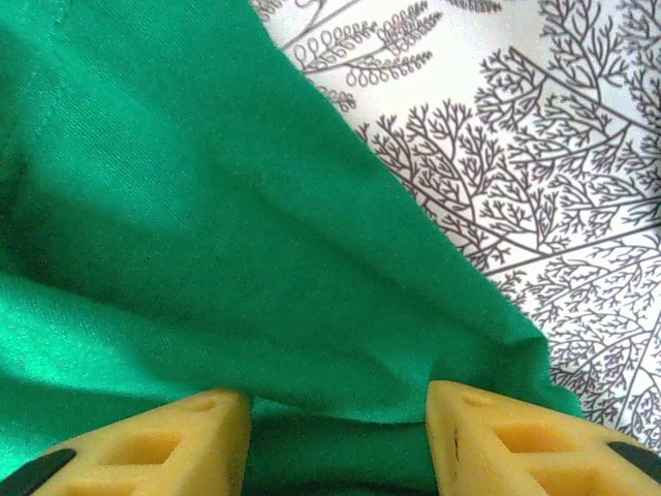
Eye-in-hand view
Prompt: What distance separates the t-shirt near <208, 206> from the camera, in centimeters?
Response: 8.9 cm.

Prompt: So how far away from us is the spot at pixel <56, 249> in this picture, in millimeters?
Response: 93 mm.

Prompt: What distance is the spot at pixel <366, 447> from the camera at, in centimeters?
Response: 9.6 cm.

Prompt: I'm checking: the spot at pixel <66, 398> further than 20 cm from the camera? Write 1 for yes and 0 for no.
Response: 0

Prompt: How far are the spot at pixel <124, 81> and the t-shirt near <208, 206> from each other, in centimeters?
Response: 3.1 cm.

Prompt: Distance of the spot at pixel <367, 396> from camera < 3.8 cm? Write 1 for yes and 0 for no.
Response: 0

